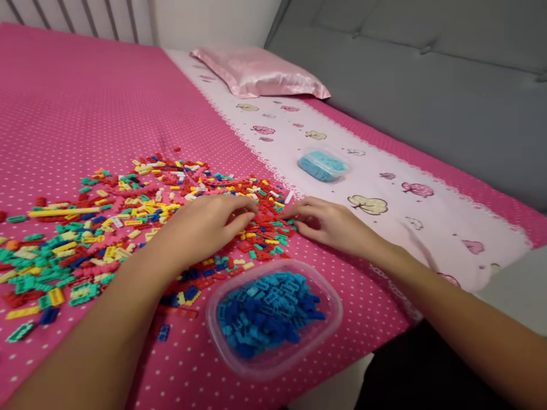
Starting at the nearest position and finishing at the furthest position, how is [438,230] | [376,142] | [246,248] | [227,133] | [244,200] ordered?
[244,200]
[246,248]
[438,230]
[227,133]
[376,142]

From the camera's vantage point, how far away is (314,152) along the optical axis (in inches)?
17.97

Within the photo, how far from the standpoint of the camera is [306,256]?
265mm

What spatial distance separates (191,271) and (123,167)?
26.1 cm

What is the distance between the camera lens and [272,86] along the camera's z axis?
78.4cm

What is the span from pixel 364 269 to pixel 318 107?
3.037 feet

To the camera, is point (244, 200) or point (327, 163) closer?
point (244, 200)

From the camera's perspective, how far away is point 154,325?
5.66 inches

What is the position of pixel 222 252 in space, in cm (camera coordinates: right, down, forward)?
(-6.9, 8.5, 23.1)

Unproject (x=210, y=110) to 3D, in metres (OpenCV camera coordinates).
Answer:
(-0.203, -0.403, 0.560)

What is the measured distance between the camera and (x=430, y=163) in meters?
0.656

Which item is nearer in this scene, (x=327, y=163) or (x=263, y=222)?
(x=263, y=222)

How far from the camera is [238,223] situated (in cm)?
19.8

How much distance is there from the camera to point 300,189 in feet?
1.279

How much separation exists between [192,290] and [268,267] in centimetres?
8.7

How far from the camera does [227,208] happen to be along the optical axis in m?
0.176

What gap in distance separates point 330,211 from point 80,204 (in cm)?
33.9

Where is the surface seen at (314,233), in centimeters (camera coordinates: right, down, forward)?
(5.8, 5.5, 27.7)

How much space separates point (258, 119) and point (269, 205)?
492 mm

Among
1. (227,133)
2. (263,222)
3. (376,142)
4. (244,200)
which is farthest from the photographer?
(376,142)

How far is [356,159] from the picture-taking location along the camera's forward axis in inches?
23.14

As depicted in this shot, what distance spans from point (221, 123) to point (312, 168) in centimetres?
32.4

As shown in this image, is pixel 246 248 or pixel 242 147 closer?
pixel 246 248
